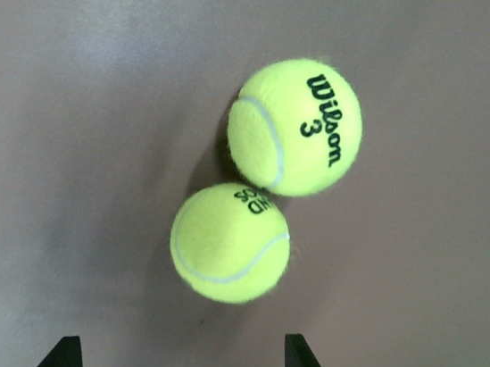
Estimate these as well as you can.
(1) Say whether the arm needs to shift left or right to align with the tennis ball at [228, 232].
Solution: right
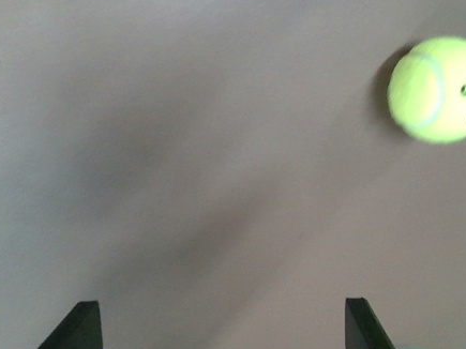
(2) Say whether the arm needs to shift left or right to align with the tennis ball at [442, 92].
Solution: right
